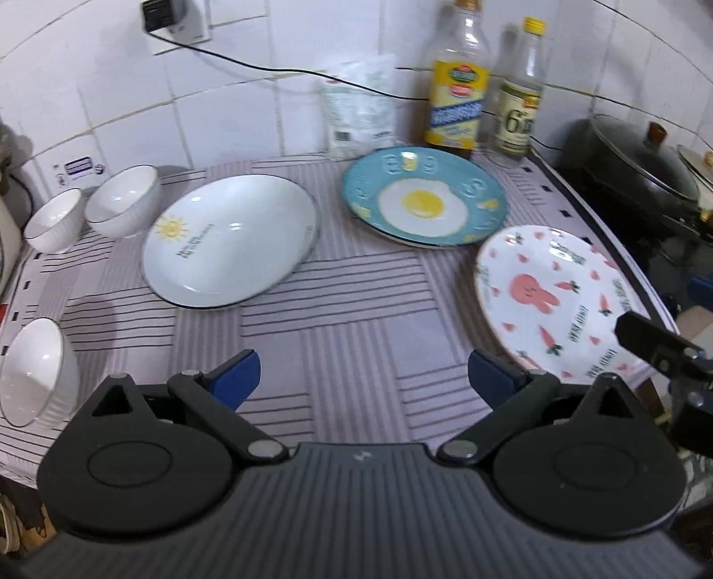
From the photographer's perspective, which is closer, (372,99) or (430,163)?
(372,99)

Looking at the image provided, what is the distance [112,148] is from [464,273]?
540mm

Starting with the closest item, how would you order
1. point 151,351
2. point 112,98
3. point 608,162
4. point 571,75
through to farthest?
point 151,351
point 112,98
point 608,162
point 571,75

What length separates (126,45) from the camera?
0.28m

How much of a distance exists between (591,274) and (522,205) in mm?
145

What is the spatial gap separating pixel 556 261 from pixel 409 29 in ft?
1.20

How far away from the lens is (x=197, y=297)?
0.29 m

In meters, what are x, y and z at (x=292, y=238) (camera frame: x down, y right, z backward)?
(-0.042, -0.073, -0.354)

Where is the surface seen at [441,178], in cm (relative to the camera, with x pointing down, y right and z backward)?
(-13.5, 11.1, -43.5)

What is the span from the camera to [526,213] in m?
0.41

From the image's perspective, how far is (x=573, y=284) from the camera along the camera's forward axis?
324mm

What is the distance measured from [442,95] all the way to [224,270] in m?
0.35

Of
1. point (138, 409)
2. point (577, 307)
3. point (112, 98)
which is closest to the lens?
point (138, 409)

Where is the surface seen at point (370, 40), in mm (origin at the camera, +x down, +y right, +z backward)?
(-325, 14, -375)

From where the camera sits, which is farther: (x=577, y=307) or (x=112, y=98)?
(x=112, y=98)

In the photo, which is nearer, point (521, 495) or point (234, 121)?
point (521, 495)

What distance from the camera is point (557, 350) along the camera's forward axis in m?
0.27

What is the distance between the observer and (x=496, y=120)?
44.7 centimetres

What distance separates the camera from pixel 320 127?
47.1 centimetres

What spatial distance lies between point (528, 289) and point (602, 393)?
0.897ft

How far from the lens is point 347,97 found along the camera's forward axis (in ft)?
1.31

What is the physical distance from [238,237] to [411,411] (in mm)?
265

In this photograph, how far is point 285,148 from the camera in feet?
1.59
